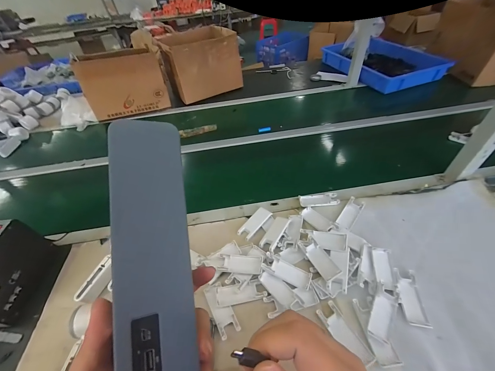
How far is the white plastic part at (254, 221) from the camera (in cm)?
58.2
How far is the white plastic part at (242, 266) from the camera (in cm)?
49.4
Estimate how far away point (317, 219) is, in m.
0.54
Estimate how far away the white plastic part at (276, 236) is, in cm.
54.8
